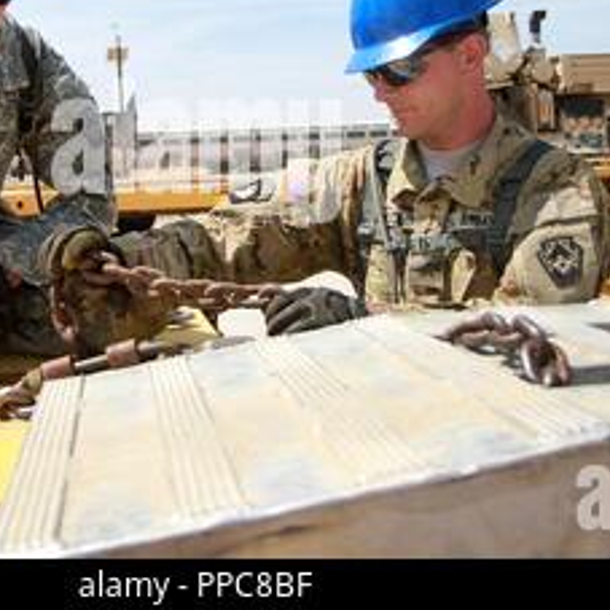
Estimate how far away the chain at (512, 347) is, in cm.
125.0
